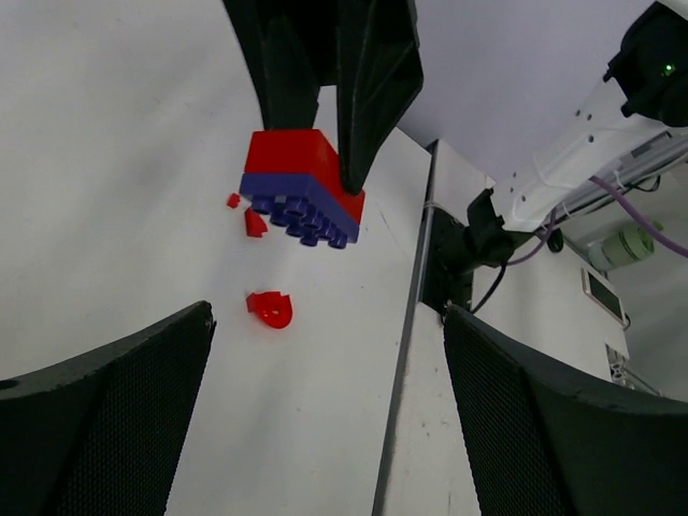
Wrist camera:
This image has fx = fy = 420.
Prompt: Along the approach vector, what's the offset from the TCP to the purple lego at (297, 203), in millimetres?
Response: Roughly 39 mm.

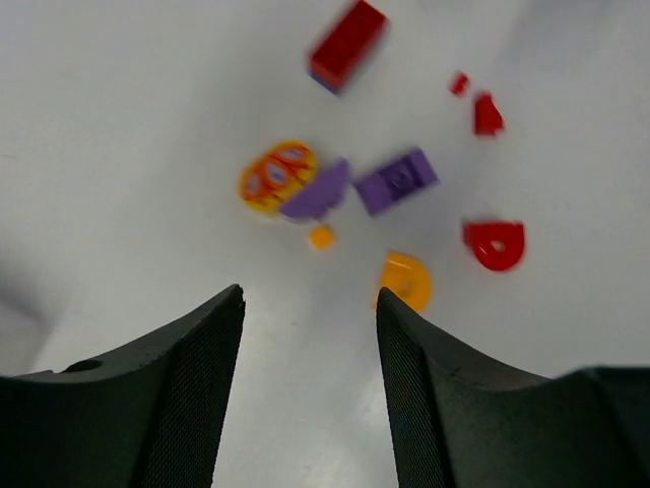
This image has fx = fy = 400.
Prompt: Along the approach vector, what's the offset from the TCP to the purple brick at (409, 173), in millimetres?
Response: Roughly 160 mm.

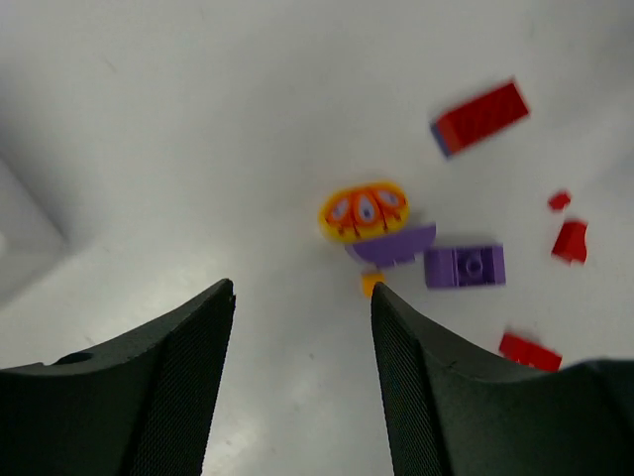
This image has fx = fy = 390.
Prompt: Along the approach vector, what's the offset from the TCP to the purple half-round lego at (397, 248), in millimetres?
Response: Roughly 91 mm.

